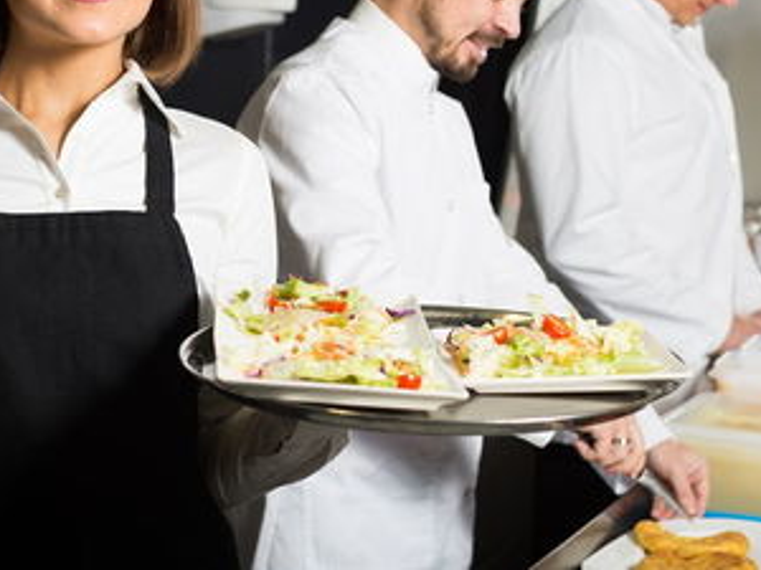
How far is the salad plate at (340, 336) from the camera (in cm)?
143.0
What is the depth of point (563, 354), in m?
1.536
